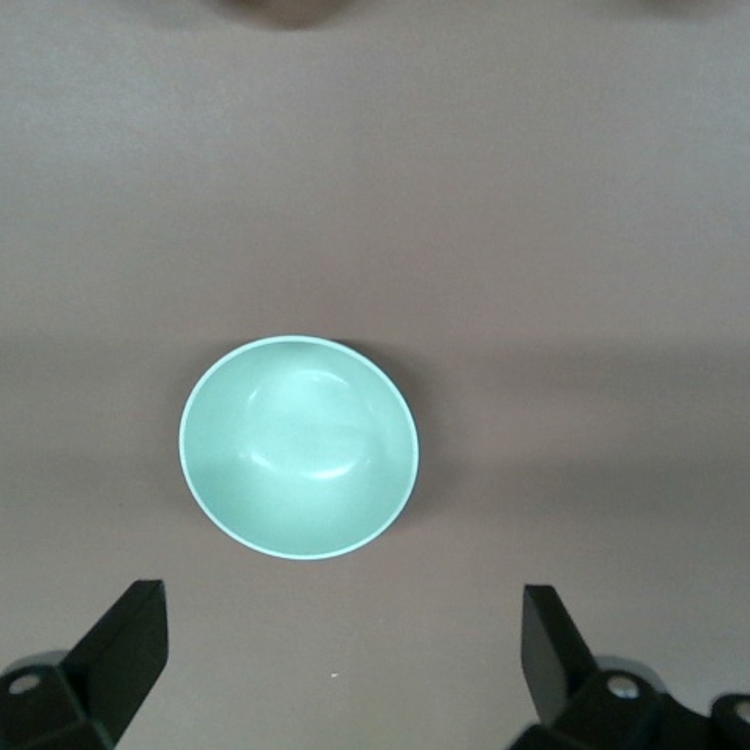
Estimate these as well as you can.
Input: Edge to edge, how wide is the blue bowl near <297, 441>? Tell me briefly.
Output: The blue bowl near <297, 441>: about 13.7cm.
